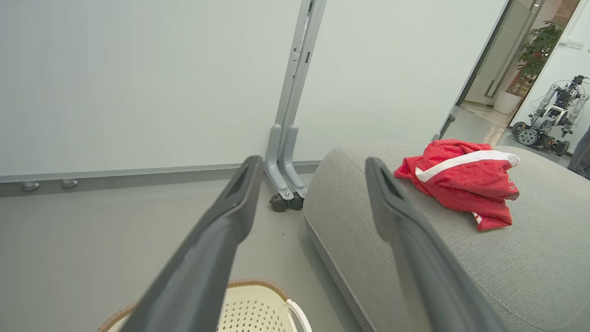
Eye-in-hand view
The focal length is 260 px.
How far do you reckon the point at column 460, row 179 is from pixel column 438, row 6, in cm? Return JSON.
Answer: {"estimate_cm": 88.9}
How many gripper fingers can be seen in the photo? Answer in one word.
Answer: Two
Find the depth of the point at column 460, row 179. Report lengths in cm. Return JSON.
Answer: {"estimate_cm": 40.1}
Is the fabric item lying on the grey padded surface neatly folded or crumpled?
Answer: It is crumpled in a loose heap.
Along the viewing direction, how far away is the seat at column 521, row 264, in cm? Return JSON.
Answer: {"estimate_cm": 37.6}
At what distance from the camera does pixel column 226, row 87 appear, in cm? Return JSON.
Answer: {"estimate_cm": 75.3}
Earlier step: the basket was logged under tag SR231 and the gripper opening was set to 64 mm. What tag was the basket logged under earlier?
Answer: Tag SR231
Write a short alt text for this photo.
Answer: A gripper's view of a red and white cloth on a grey padded seat, with a pale basket on the floor below and white boards behind.
